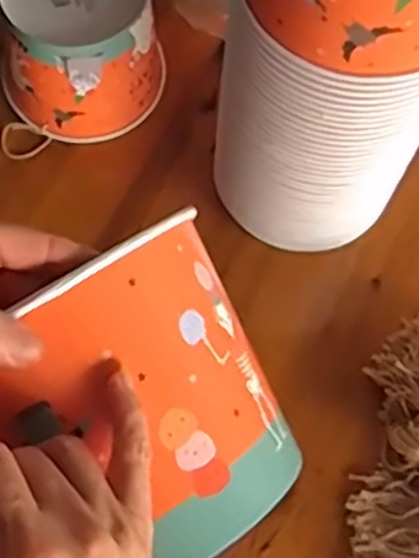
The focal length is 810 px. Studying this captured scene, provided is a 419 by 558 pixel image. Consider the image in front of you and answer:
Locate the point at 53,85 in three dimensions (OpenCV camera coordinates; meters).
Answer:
(-0.140, -0.174, 0.717)

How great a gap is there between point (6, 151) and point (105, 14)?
17.2 centimetres

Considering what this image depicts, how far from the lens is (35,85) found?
72.4cm

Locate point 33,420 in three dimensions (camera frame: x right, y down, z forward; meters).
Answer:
(-0.074, 0.059, 0.343)

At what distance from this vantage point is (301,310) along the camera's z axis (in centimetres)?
73.9

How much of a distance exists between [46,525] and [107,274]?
0.346 ft

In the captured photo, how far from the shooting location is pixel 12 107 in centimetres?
78.5

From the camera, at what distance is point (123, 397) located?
33.5cm

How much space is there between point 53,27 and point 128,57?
70mm

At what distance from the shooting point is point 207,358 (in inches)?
14.50

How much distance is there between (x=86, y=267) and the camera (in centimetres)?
34.0

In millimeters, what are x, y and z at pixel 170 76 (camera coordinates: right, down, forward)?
(-40, -205, 811)

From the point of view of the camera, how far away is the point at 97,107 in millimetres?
744

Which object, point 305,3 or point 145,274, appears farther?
point 305,3

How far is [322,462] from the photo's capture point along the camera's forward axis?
27.15 inches

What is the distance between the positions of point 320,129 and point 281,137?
0.027m

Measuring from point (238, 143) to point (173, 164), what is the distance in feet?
0.562

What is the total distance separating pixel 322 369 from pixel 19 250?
0.431 m

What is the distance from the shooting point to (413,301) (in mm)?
736
